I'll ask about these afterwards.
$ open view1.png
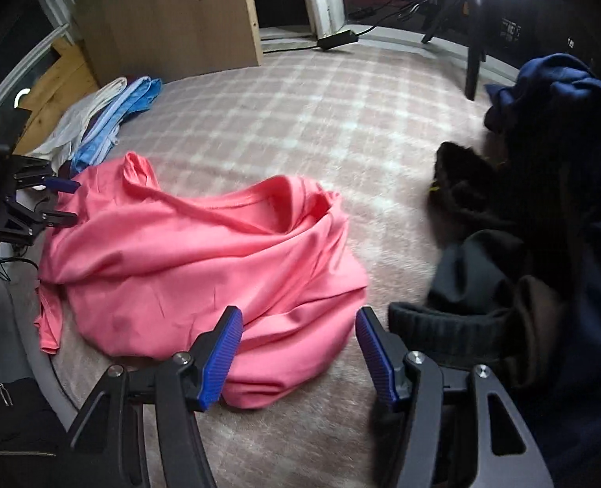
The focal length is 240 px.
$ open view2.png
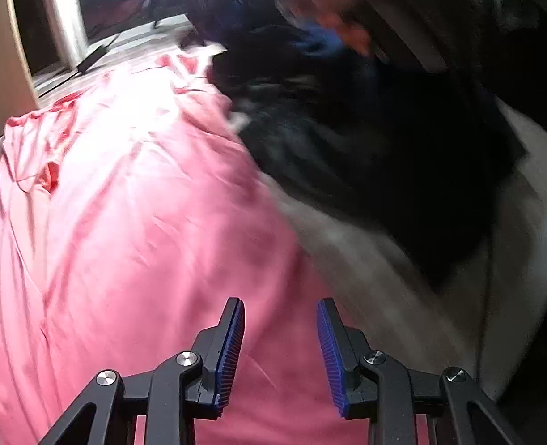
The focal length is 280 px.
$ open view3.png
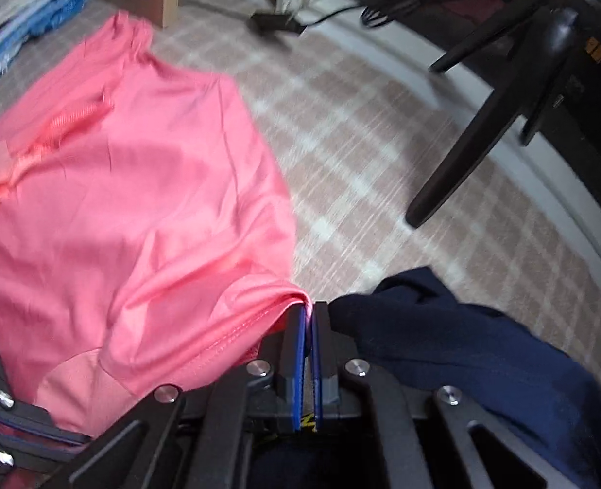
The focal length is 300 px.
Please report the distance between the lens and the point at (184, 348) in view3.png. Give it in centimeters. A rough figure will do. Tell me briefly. 14 cm, roughly.
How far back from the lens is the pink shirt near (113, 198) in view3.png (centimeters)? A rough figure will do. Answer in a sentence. Its depth is about 16 cm.
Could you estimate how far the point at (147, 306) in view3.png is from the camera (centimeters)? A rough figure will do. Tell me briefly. About 14 cm.
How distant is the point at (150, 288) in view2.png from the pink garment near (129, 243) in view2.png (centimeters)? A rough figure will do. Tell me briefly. approx 4 cm
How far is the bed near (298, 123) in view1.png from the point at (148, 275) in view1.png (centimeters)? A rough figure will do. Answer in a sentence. My estimate is 20 cm.
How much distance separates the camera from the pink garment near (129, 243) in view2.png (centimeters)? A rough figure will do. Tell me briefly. About 20 cm from the camera.
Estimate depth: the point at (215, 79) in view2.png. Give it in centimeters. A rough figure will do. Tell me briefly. Roughly 30 cm from the viewpoint.
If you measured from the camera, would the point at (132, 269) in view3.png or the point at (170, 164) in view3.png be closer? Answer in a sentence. The point at (132, 269) in view3.png is nearer.
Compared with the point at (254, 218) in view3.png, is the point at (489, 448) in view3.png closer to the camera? Yes
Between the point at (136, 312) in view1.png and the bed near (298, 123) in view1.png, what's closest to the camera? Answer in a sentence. Pretty sure it's the point at (136, 312) in view1.png.
